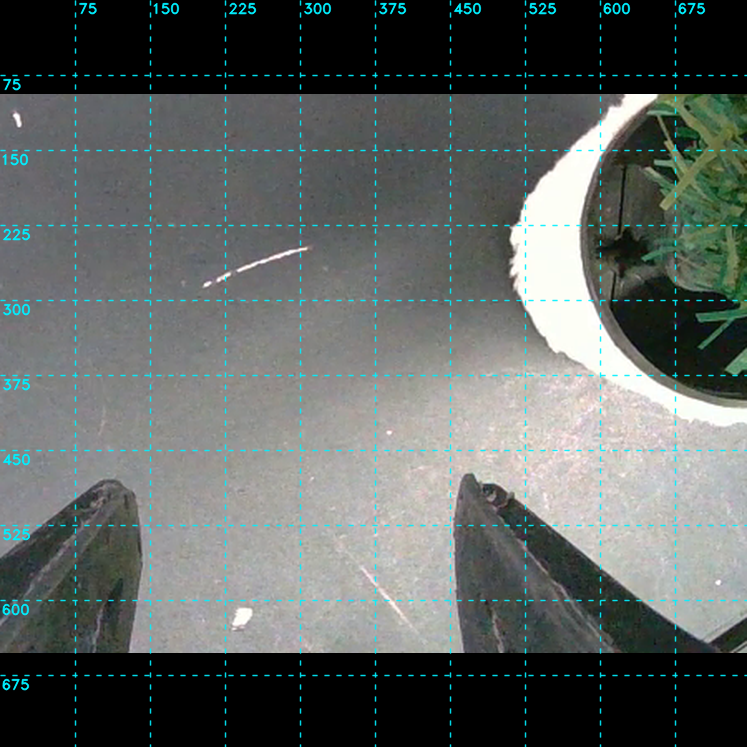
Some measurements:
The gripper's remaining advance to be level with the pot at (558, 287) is 4.4 inches.
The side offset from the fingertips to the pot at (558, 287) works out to 3.1 inches right.
